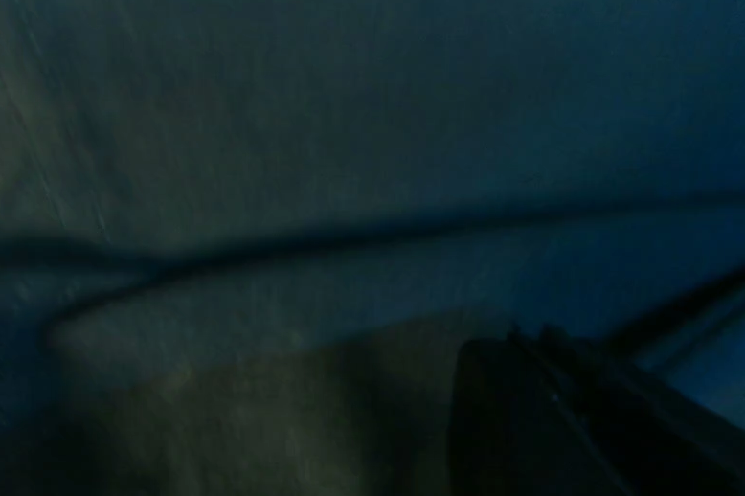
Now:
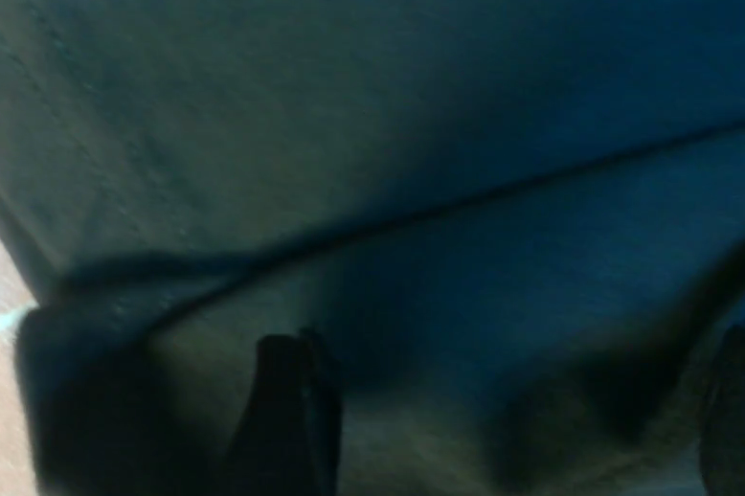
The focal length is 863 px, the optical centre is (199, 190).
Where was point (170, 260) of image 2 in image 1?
[88, 250]
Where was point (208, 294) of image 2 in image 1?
[121, 292]
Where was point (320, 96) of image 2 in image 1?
[273, 102]
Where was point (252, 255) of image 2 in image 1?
[175, 258]
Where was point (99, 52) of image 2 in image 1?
[53, 12]
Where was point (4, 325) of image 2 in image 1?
out of view
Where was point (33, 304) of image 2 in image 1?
out of view
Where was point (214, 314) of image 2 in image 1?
[124, 314]
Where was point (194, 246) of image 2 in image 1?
[116, 238]
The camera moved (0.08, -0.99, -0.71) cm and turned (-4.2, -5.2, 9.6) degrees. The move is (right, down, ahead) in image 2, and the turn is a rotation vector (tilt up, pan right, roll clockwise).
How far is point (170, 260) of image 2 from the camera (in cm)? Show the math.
In image 1: (88, 250)
Lens distortion: small
Without the rotation = (88, 250) rotated by (4.2, 5.2, -9.6) degrees = (173, 198)
Disparity in y = 198 - 260 = -62 px
Pixels from centre = 198 - 190 = 8 px
Depth = (focal length * move down - pixels from centre * move ahead) / disparity = (863 * (-0.99) - 8 * (-0.71)) / (-62) = (-854.37 - (-5.68)) / (-62) = -848.69 / (-62) = 13.7 cm
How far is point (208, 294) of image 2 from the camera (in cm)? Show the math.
In image 1: (121, 292)
Lens distortion: small
Without the rotation = (121, 292) rotated by (4.2, 5.2, -9.6) degrees = (212, 233)
Disparity in y = 233 - 294 = -61 px
Pixels from centre = 233 - 190 = 43 px
Depth = (focal length * move down - pixels from centre * move ahead) / disparity = (863 * (-0.99) - 43 * (-0.71)) / (-61) = (-854.37 - (-30.53)) / (-61) = -823.84 / (-61) = 13.5 cm
